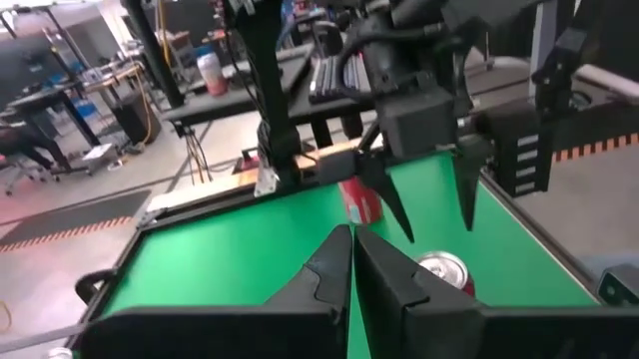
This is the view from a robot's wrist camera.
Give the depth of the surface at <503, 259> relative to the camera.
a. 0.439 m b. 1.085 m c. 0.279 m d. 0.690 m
a.
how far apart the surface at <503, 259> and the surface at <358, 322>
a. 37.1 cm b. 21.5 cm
b.
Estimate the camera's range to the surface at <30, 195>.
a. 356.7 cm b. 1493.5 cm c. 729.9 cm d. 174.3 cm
a.
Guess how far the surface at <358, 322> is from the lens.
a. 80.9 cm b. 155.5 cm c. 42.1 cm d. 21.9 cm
c.
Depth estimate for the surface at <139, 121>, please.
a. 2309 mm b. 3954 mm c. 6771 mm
b.
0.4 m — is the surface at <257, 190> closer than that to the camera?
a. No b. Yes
a.
